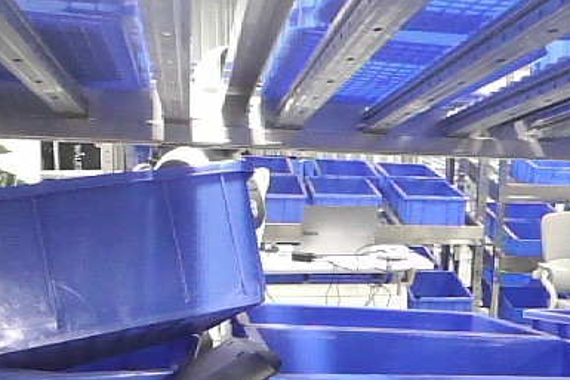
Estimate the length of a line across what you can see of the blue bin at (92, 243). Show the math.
Real size ≈ 20.0 cm
Edge pixels: (84, 177), (107, 353)
Apparent size = √((107 − 84)² + (353 − 177)²) = 177 px
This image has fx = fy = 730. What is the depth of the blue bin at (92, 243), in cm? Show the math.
Distance from the camera = focal length × real size / apparent size = 730 × 20.0 / 177 = 82.5 cm
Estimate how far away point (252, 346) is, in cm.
69.5
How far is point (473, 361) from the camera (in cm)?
103.9
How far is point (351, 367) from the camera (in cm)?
103.0
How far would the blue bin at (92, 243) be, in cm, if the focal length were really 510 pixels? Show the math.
Distance from the camera = focal length × real size / apparent size = 510 × 20.0 / 177 = 57.6 cm
